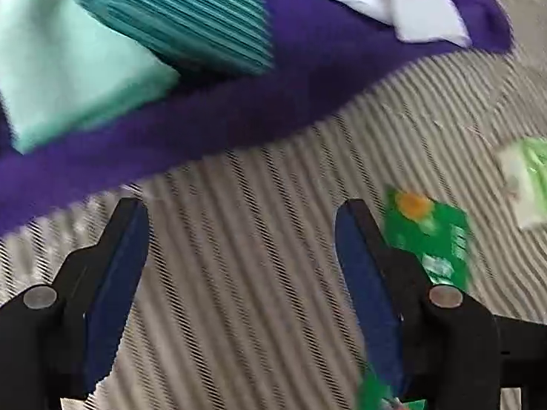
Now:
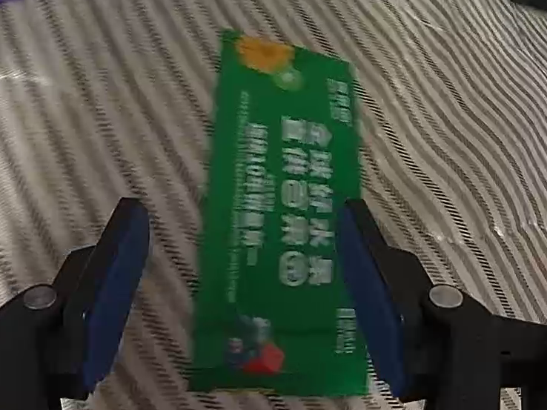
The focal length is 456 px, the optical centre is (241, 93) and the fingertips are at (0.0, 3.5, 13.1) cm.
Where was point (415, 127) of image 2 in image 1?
[504, 264]
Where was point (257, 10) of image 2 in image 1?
[409, 168]
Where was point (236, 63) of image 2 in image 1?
[395, 212]
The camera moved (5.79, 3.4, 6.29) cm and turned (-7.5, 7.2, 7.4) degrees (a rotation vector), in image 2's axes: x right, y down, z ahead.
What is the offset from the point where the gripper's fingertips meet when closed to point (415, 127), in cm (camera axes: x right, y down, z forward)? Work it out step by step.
Match in image 1: (504, 264)
Lens distortion: too large to triangulate
Depth by eye ≈ 18.0 cm
Right of the camera ≈ 7.2 cm
Down from the camera ≈ 1.4 cm
Offset = (right, down, depth) - fingertips = (7.2, 1.4, 18.0) - (0.0, 3.5, 13.1) = (7.2, -2.1, 4.9) cm
Between the fingers? no
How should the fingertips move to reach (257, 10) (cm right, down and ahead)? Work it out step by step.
Match in image 1: (409, 168)
Lens distortion: too large to triangulate
Depth by eye ≈ 18.4 cm
Right of the camera = (x - centre x) × depth / focal length = (257 - 241) × 18.4 / 456 = 0.6 cm
Down from the camera = (y - centre y) × depth / focal length = (10 - 93) × 18.4 / 456 = -3.3 cm
Offset = (right, down, depth) - fingertips = (0.6, -3.3, 18.4) - (0.0, 3.5, 13.1) = (0.6, -6.8, 5.3) cm
Between the fingers? no
